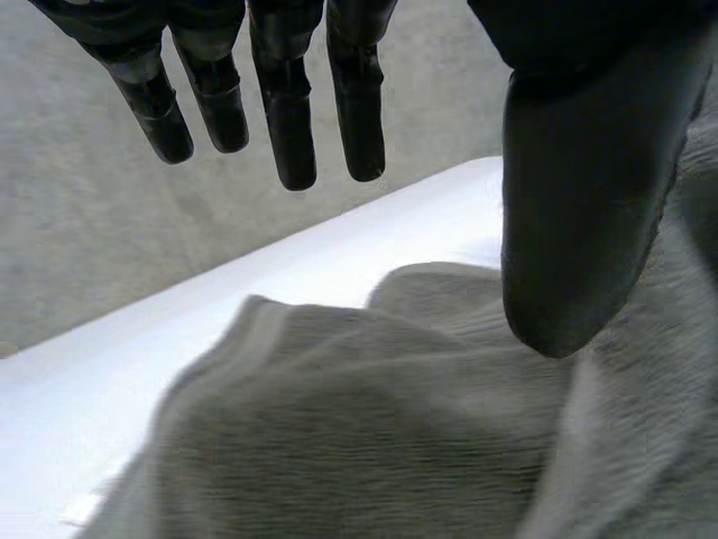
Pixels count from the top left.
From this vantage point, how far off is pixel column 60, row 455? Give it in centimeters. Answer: 33.7cm from the camera.
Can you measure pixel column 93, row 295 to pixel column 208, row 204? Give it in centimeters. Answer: 20.8cm
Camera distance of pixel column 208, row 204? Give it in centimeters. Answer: I'd say 68.7cm.
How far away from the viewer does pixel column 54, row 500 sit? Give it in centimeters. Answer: Pixel column 54, row 500 sits about 29.8cm away.
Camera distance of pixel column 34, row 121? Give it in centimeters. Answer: Maybe 55.3cm.
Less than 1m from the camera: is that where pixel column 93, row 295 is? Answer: Yes
